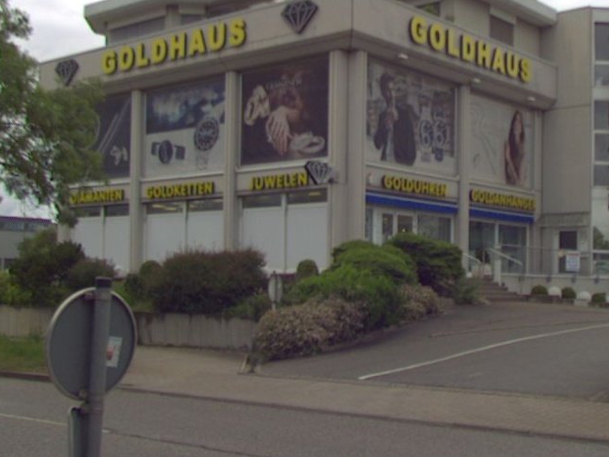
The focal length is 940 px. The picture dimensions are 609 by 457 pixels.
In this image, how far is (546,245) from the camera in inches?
1522

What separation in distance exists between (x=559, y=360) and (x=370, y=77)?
16.6 m

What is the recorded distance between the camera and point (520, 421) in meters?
11.0

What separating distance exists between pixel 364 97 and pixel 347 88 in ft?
1.93

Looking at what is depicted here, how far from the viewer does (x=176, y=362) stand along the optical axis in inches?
778

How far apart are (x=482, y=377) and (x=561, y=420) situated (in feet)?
12.3

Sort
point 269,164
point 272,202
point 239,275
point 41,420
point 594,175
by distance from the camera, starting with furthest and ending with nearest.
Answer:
1. point 594,175
2. point 272,202
3. point 269,164
4. point 239,275
5. point 41,420

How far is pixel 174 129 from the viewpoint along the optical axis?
35.5 meters

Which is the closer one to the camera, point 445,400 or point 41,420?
point 41,420

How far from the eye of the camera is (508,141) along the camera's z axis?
122 feet

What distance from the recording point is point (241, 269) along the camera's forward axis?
25.3 metres

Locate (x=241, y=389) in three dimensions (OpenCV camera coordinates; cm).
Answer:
(-98, 246, 1469)

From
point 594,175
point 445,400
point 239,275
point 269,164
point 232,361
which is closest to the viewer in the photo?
point 445,400

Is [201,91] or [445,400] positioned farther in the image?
[201,91]

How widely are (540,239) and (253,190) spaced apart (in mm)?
13445

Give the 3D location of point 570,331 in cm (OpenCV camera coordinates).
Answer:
(568, 214, 1966)

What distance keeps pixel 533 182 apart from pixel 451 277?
47.7ft

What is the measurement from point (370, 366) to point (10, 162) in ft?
42.7

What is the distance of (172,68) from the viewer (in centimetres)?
3447

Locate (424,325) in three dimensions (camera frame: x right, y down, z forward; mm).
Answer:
(2901, 2269, 22398)

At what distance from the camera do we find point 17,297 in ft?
105

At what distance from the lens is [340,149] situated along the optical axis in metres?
29.7

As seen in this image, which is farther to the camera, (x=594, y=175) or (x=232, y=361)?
(x=594, y=175)
